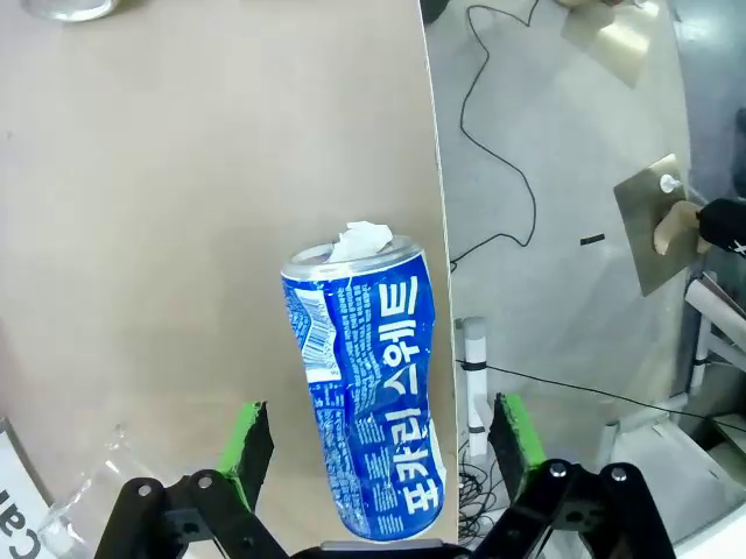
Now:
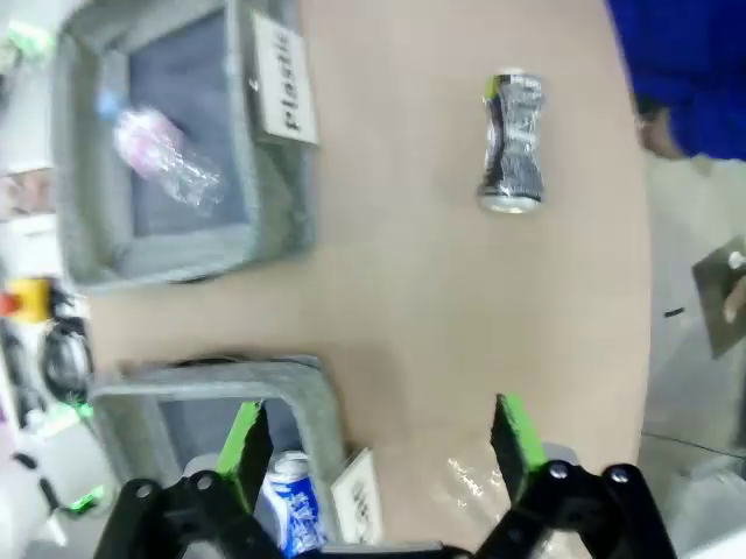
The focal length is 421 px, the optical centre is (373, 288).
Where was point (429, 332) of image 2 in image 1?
[9, 248]
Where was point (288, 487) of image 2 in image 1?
out of view
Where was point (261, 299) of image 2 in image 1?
out of view
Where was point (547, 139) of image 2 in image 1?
out of view
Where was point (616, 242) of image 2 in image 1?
[331, 30]
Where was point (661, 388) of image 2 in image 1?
[578, 328]
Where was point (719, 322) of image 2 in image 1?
[649, 253]
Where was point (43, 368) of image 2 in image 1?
out of view
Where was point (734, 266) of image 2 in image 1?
[667, 190]
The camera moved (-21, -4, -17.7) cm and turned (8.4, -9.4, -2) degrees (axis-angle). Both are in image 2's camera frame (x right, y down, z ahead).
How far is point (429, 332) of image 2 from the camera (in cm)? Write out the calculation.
Same point in image 1: (9, 248)
Lens distortion: too large to triangulate
Depth by eye ≈ 36.7 cm
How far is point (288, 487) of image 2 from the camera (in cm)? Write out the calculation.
Same point in image 1: out of view, so can't triangulate
Depth by eye ≈ 34.4 cm
